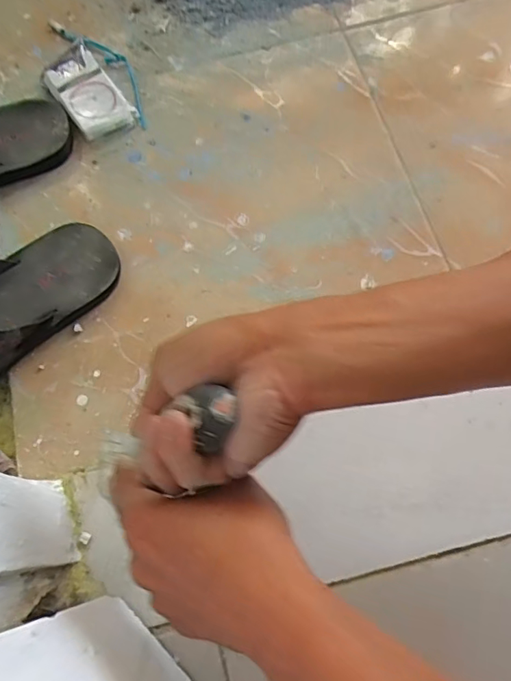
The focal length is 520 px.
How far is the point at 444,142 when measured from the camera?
509mm

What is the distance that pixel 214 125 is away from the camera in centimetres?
52.7

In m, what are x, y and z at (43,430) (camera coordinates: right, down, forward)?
(-0.177, 0.075, 0.431)

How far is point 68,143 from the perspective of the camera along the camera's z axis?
52.1cm

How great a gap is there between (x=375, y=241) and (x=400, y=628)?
0.313m

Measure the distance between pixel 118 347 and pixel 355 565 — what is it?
0.260m

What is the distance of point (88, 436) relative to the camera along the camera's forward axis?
16.78 inches

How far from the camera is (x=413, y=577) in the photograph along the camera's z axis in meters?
0.361

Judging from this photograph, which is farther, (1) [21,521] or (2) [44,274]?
(2) [44,274]

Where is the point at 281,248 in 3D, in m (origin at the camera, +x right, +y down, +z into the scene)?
(0.025, -0.086, 0.480)

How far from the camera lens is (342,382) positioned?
9.79 inches

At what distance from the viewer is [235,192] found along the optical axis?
500 millimetres

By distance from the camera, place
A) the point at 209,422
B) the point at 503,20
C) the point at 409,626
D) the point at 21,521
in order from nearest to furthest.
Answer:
the point at 209,422, the point at 21,521, the point at 409,626, the point at 503,20

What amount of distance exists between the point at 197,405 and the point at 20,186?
1.239ft

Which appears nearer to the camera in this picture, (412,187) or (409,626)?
(409,626)

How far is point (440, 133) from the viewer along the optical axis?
51.3cm

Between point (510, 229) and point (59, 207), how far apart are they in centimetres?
42.7

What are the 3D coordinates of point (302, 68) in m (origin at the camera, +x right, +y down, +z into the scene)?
(0.049, -0.286, 0.544)

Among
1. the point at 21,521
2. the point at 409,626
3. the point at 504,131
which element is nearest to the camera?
the point at 21,521

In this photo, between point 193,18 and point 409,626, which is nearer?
point 409,626

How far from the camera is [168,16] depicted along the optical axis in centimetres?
59.0

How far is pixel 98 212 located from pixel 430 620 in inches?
17.35

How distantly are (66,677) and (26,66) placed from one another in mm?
618
